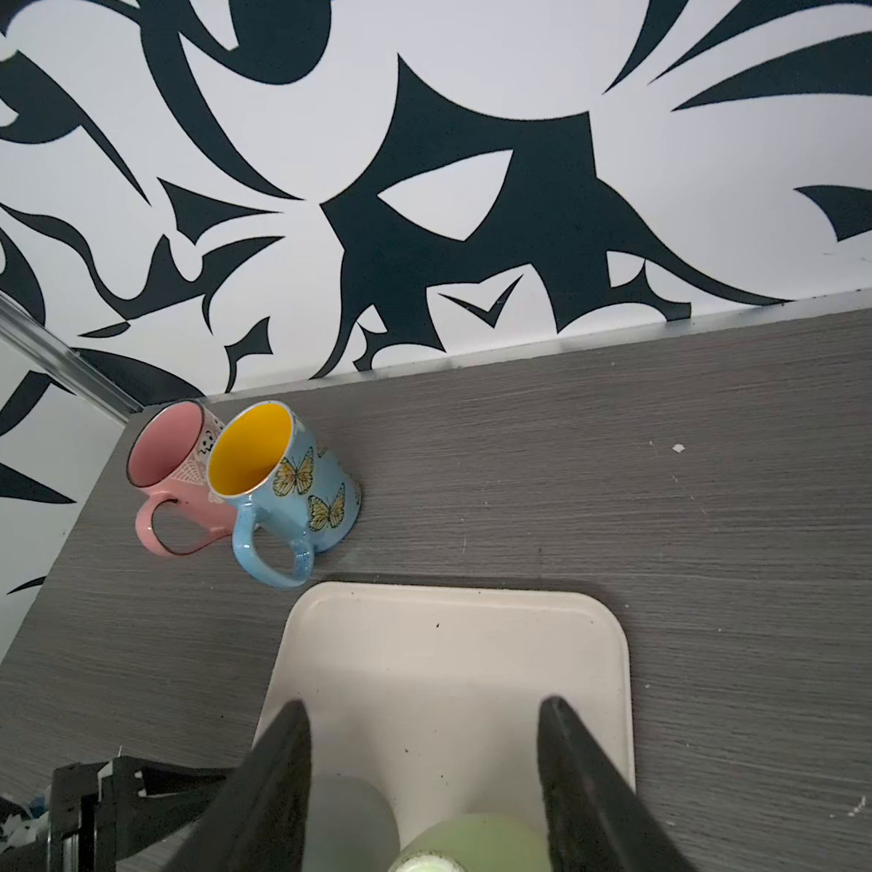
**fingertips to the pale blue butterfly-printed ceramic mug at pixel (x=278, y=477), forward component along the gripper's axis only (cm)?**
25.6

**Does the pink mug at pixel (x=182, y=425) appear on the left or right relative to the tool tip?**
left

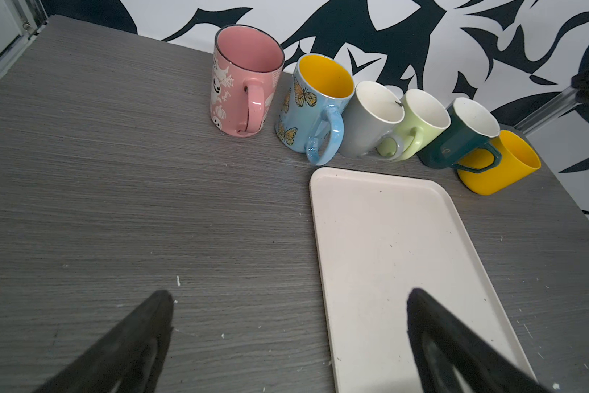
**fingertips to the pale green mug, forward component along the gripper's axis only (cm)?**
29.6

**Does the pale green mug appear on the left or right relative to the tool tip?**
right

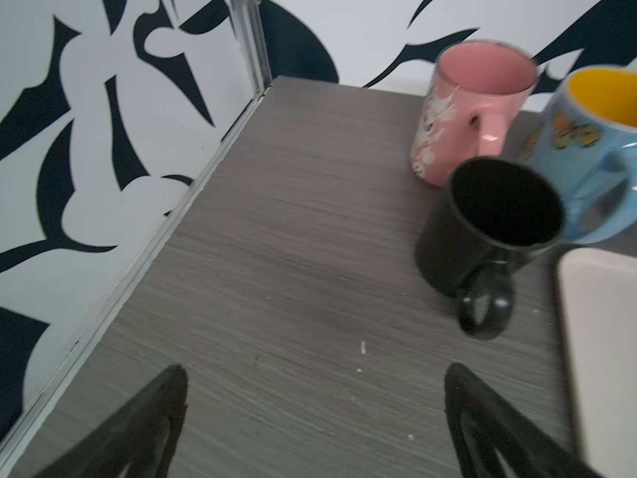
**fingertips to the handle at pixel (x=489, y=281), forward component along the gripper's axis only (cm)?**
8.6

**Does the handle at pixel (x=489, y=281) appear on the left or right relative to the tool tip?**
right

